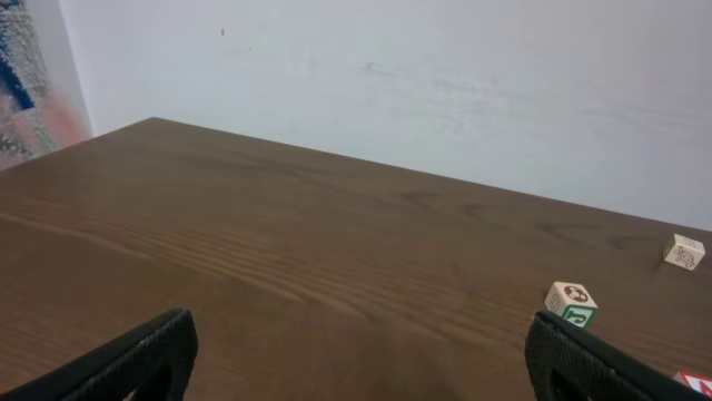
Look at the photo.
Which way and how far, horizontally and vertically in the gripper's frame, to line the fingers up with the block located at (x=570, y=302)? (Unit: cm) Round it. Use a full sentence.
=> To line the gripper up with the block located at (x=570, y=302) in its own frame, it should move 19 centimetres to the right and 16 centimetres down.
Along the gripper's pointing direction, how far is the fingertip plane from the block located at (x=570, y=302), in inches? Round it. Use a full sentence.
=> The block located at (x=570, y=302) lies ahead of the gripper tips, along the gripper axis, by 7 inches.
